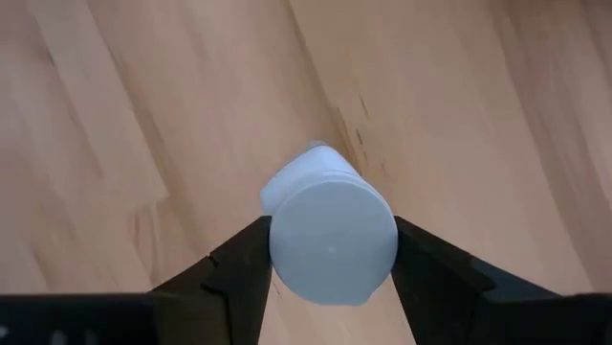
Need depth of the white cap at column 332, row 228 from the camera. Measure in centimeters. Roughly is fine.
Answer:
9 cm.
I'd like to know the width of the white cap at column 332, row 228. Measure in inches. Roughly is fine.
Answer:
2 in.
